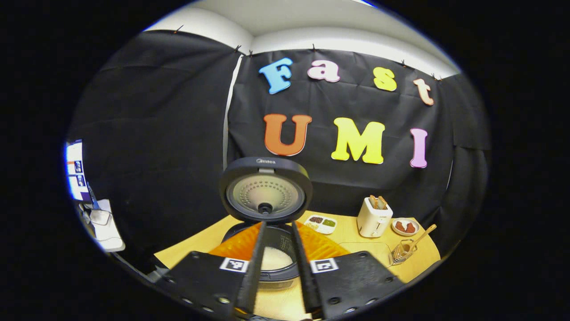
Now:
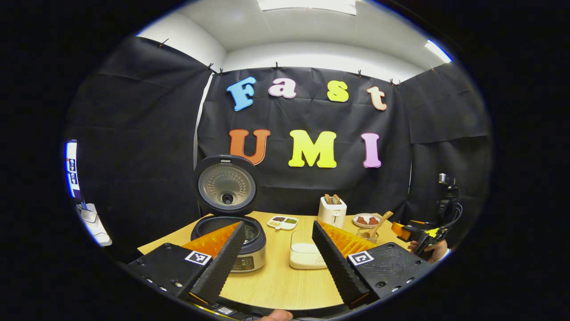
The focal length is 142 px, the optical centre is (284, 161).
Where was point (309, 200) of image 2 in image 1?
[350, 198]
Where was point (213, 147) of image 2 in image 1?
[245, 133]
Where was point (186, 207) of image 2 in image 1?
[212, 198]
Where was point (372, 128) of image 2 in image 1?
[420, 124]
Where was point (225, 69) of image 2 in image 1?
[255, 51]
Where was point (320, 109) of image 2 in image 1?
[367, 97]
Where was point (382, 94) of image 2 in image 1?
[428, 88]
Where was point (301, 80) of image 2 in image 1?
[343, 63]
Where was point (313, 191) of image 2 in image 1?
[355, 189]
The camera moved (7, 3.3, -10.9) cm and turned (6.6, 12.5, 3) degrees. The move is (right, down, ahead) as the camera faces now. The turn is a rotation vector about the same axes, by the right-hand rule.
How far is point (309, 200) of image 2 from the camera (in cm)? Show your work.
Match in image 1: (350, 198)
Lens distortion: too large to triangulate
Depth by eye: about 92.3 cm
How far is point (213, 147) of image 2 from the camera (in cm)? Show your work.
Match in image 1: (245, 133)
Lens distortion: too large to triangulate
Depth by eye: about 96.2 cm
